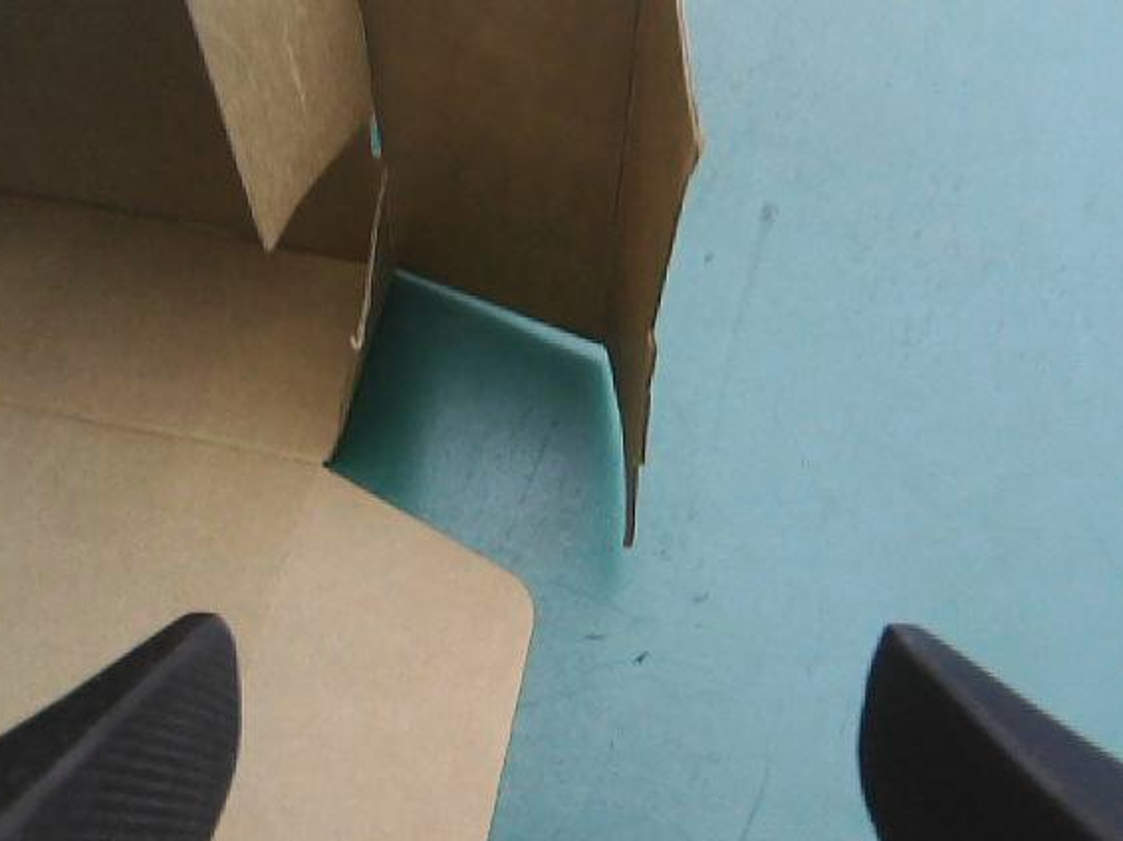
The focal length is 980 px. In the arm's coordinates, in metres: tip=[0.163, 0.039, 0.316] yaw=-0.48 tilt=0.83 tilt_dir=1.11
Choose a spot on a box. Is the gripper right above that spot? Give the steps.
Box: at (135, 367)
Where the gripper would land: (555, 838)
Offset right in the image ≈ -0.176 m
Offset up in the image ≈ 0.179 m
Image right, in the arm's axes = (cos(yaw), sin(yaw)) = (cos(-0.48), sin(-0.48)) = (0.887, -0.462)
Image up, in the arm's axes = (-sin(yaw), cos(yaw)) = (0.462, 0.887)
Move = offset right * image right + offset up * image up = -0.176 * (0.887, -0.462) + 0.179 * (0.462, 0.887) = (-0.073, 0.240) m
Target = tip + move = (0.163, 0.039) + (-0.073, 0.240) = (0.090, 0.279) m
Distance to move = sqrt((-0.073)^2 + 0.240^2) = 0.251 m
Lined up (within 0.02 m)? 0.251 >= 0.02, so no
